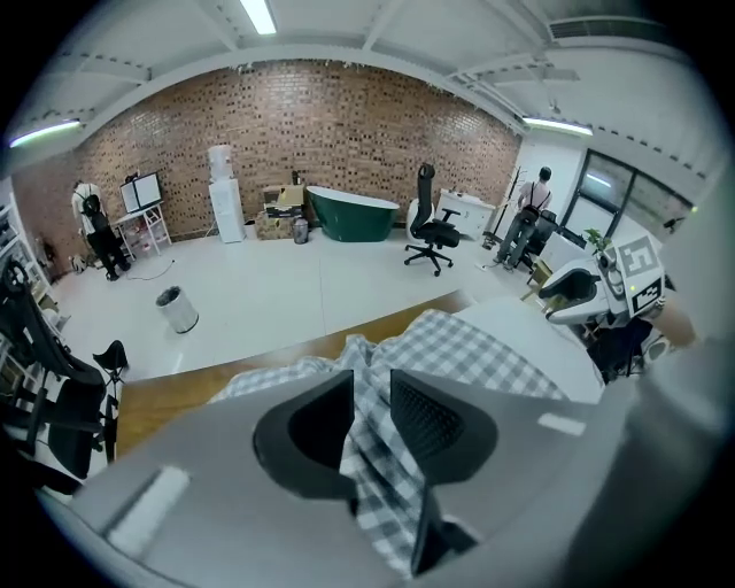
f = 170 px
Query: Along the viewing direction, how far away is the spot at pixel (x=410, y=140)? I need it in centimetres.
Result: ~241cm
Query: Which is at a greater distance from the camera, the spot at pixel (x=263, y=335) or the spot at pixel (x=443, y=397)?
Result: the spot at pixel (x=263, y=335)
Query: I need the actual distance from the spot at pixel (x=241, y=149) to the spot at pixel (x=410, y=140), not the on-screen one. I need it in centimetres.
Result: ~267cm
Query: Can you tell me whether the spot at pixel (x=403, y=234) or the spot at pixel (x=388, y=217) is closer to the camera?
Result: the spot at pixel (x=388, y=217)
